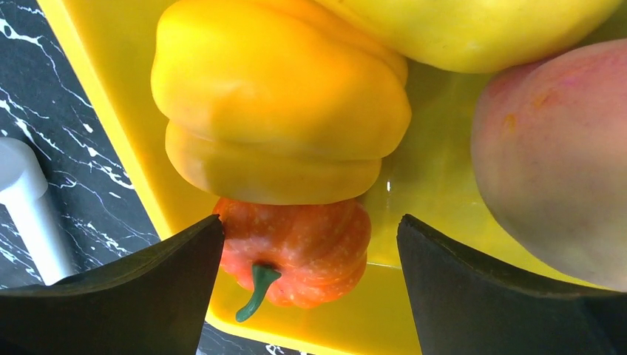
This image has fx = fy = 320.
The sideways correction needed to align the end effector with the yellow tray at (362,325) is 35 mm to the right.
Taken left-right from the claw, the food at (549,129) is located 62 mm to the right.
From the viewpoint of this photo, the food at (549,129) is 73 mm away.
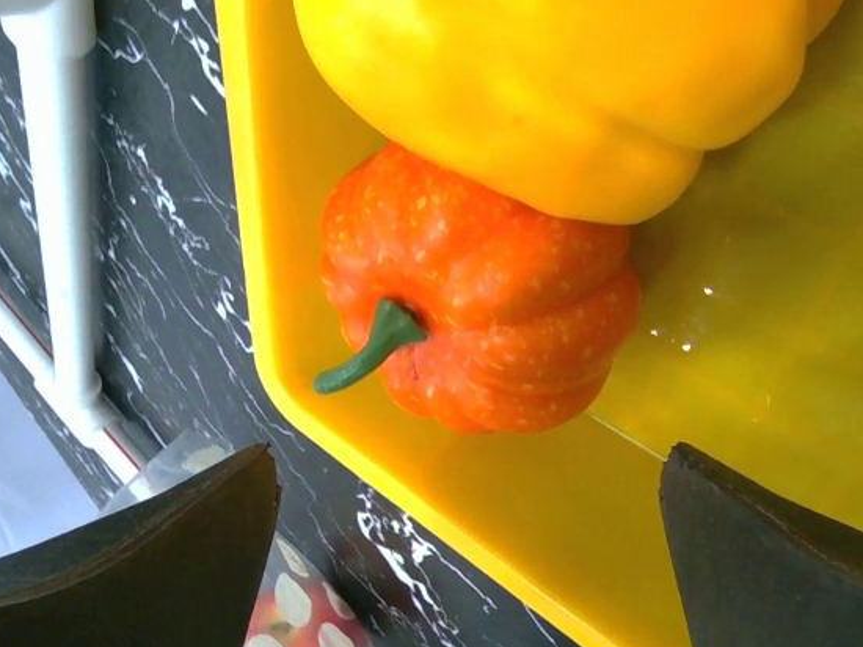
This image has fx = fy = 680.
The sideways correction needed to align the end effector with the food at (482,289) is 9 mm to the right.
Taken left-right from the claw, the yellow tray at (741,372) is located 77 mm to the right.
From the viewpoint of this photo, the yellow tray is 175 mm away.
